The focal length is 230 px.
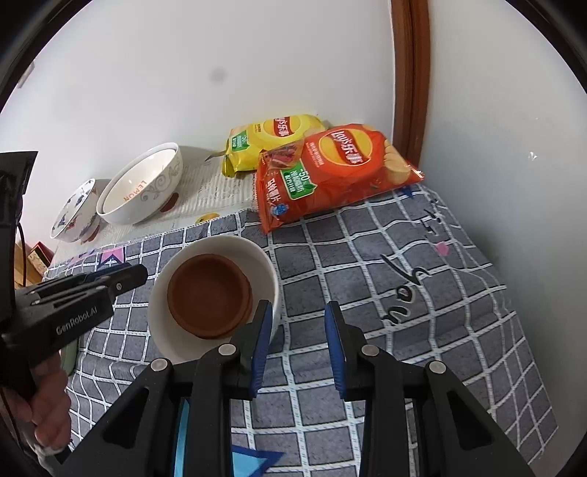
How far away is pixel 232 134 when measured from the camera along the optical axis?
1.123ft

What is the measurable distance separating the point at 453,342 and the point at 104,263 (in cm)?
49.7

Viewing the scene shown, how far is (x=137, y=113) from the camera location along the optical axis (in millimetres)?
307

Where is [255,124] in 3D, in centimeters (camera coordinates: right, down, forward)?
(-7.2, -21.1, 33.5)

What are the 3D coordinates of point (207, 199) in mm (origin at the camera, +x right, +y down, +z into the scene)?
(-143, -80, 332)

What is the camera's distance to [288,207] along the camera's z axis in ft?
0.777

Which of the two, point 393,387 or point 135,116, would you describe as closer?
point 393,387

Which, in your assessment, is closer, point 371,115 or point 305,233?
point 305,233

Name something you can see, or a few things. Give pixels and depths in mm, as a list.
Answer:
- brown bowl (209, 294): 193 mm
- white bowl (257, 257): 189 mm

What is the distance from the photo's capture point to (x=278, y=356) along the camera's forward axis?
0.172 m

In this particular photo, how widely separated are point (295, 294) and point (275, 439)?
0.140 meters

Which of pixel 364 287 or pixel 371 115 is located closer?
pixel 364 287

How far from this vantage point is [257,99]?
356 mm

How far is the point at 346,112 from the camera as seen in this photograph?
40.0 centimetres

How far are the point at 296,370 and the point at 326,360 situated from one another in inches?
1.02

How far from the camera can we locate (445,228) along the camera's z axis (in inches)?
9.13

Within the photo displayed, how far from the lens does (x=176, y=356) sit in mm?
150

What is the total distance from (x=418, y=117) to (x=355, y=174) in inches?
11.51
